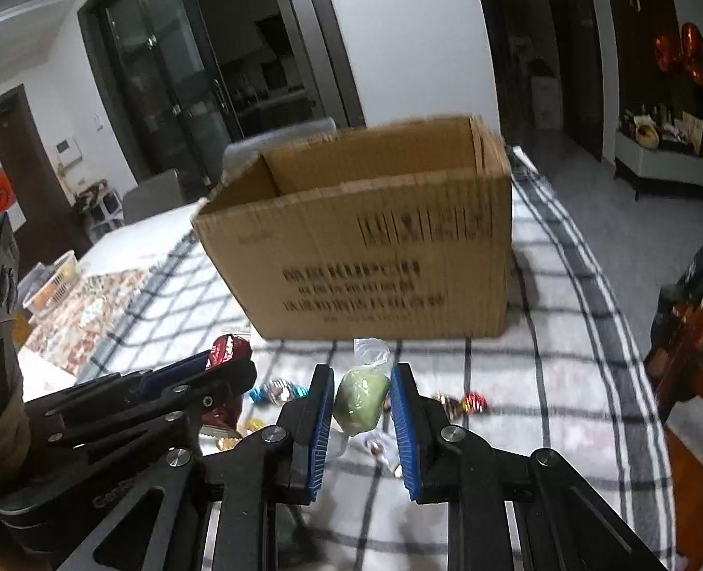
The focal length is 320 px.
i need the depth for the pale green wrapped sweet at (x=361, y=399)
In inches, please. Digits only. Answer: 4.5
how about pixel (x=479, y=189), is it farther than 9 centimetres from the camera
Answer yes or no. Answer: Yes
